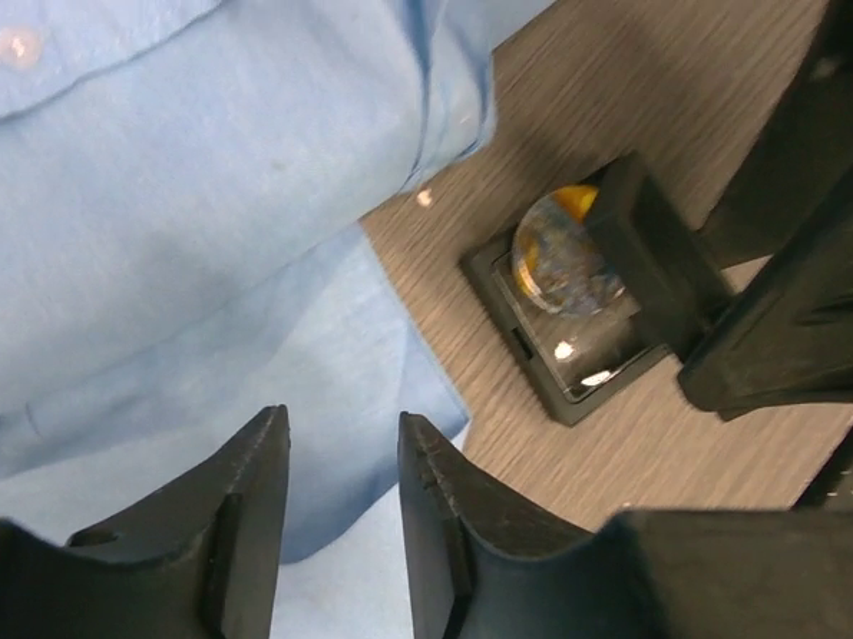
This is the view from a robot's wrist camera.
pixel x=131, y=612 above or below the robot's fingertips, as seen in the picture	below
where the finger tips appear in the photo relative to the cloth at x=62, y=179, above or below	below
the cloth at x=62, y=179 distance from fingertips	9.5 centimetres
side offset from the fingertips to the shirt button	left by 8.5 centimetres
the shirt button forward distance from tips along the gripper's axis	8.4 centimetres
